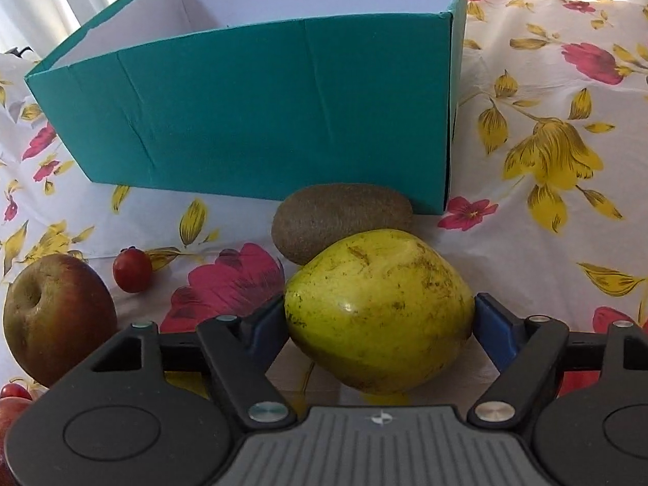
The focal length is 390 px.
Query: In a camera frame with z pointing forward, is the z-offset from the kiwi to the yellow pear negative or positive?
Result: negative
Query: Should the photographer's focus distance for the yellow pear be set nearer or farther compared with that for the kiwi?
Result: nearer
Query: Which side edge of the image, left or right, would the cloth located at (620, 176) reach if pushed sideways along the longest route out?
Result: left
